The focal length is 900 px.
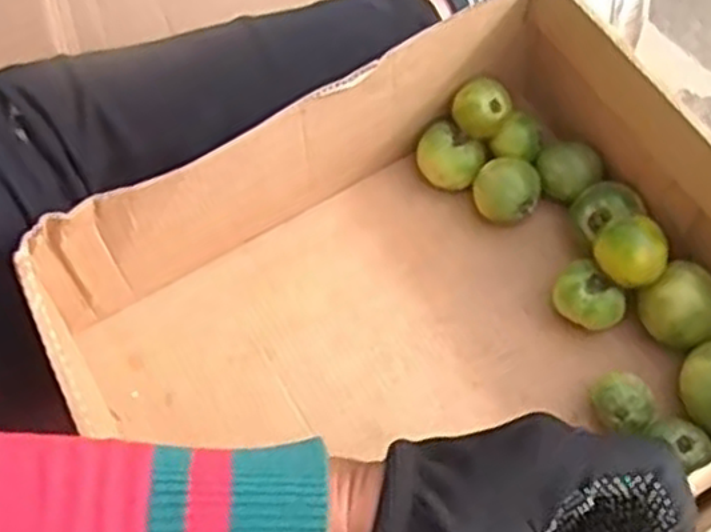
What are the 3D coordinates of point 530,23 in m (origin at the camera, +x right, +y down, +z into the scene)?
(0.103, -0.143, 0.517)

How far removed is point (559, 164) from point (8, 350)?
31.8cm

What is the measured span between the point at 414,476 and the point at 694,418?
205 millimetres

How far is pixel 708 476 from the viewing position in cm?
37.4

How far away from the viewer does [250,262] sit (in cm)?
54.2

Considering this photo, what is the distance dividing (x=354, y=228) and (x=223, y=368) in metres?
0.115

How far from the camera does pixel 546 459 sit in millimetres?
327

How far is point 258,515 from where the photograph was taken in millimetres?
354

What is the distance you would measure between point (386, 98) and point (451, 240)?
103 millimetres

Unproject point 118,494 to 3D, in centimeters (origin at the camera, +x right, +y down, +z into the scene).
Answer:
(-8.4, 8.1, 32.8)

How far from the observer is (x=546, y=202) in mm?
551

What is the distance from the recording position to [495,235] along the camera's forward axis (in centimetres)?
54.9

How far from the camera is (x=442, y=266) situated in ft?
1.783

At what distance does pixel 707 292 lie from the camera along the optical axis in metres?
0.482

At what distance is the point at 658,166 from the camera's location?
48.8cm

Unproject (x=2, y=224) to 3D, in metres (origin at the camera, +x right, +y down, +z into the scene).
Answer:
(-0.177, -0.022, 0.457)

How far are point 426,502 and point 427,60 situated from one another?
260 millimetres
